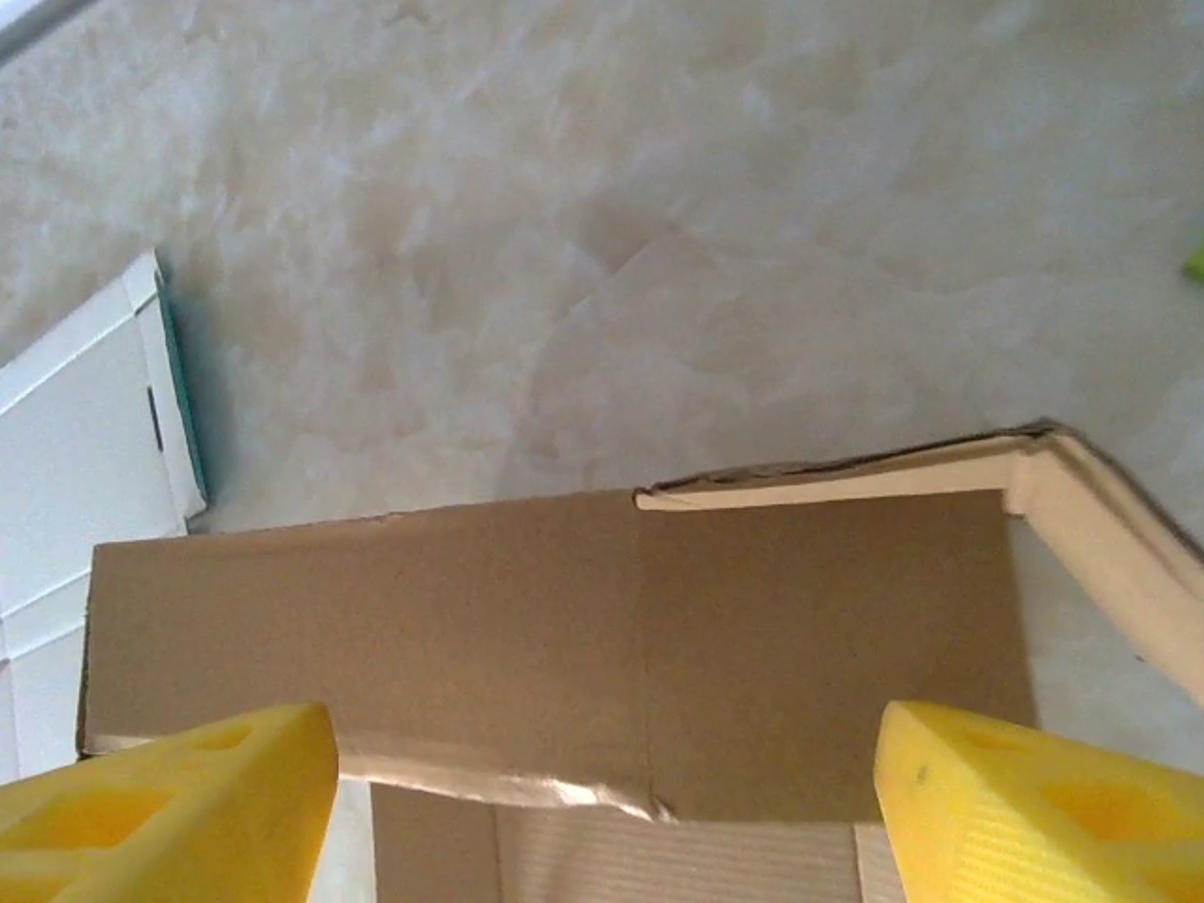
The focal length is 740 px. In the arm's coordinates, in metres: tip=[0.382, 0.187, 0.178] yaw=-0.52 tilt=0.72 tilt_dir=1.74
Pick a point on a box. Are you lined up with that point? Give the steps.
Box: pixel (683, 649)
Spot straight below the gripper: (669, 705)
Gap right in the picture ≈ 0.001 m
Gap up in the picture ≈ 0.008 m
Picture right, in the arm's axes = (cos(yaw), sin(yaw)) = (cos(-0.52), sin(-0.52)) = (0.868, -0.497)
Picture up, in the arm's axes = (-sin(yaw), cos(yaw)) = (0.497, 0.868)
Move = gap right * picture right + gap up * picture up = 0.001 * (0.868, -0.497) + 0.008 * (0.497, 0.868) = (0.005, 0.006) m
New position = tip + move = (0.382, 0.187) + (0.005, 0.006) = (0.387, 0.193) m
Length of the move = sqrt(0.005^2 + 0.006^2) = 0.008 m
Lined up (within 0.02 m)? 0.008 < 0.02, so yes
